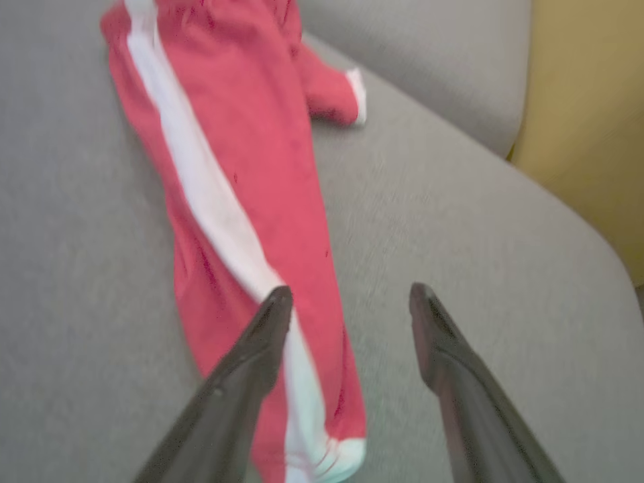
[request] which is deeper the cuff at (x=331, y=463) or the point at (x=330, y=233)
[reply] the point at (x=330, y=233)
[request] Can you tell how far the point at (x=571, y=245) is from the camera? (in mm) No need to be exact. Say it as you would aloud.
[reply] three hundred forty-nine millimetres
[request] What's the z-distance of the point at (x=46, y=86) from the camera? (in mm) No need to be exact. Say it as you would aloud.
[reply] two hundred eight millimetres
